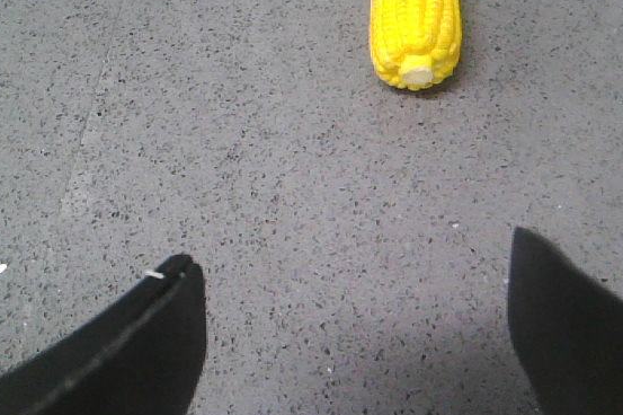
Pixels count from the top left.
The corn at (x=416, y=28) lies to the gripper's right.
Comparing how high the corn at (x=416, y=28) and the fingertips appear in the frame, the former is higher.
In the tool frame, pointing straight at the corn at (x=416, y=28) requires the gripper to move up.
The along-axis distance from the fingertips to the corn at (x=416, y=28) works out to 188 mm.
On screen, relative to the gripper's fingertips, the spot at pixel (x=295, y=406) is lower.
